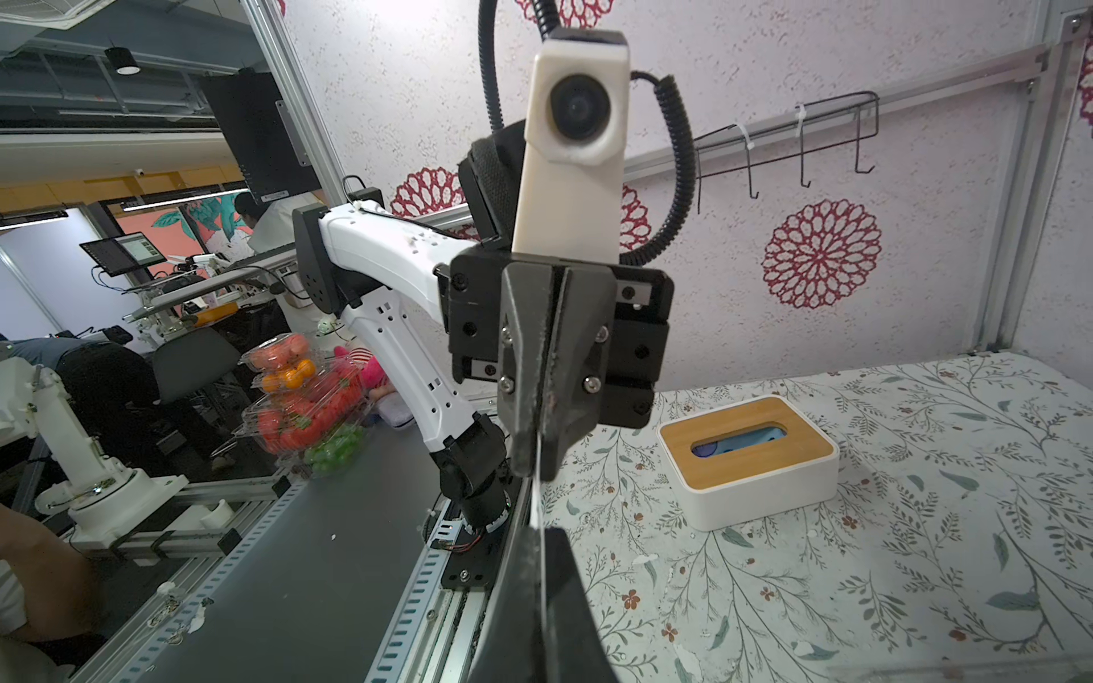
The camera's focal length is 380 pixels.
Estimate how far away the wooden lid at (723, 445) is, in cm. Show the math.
Actual size ≈ 17.1 cm
Edge pixels: (674, 459), (809, 423)
Size in the image = √((809 - 674)² + (459 - 423)²) = 140 px
Depth = focal length · actual size / size in the image = 380 · 17.1 / 140 = 46.4 cm
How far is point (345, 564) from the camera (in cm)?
55.2
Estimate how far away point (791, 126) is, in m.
0.536
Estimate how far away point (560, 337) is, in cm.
12.7
